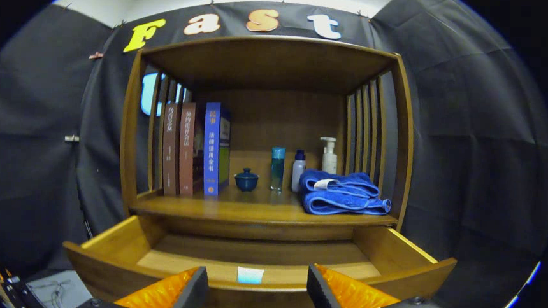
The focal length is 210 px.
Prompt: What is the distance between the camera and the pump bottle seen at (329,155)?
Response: Approximately 57 centimetres

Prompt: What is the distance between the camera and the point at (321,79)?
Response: Approximately 54 centimetres

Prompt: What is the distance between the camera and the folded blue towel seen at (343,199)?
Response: Approximately 36 centimetres

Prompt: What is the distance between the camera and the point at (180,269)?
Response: Approximately 30 centimetres

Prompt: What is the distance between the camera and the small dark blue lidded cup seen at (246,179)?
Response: Approximately 54 centimetres

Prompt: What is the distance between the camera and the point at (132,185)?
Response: Approximately 34 centimetres

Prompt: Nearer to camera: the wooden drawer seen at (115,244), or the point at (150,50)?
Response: The wooden drawer seen at (115,244)

